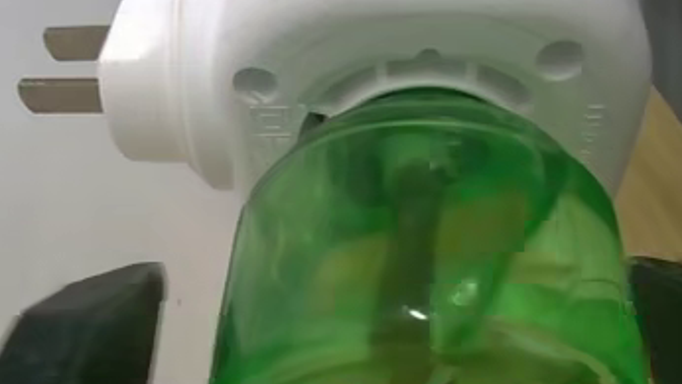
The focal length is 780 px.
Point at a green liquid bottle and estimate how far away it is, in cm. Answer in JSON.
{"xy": [428, 343], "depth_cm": 7.8}
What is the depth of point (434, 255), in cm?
8.1
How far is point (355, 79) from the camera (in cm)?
9.7
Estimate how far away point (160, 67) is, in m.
0.104
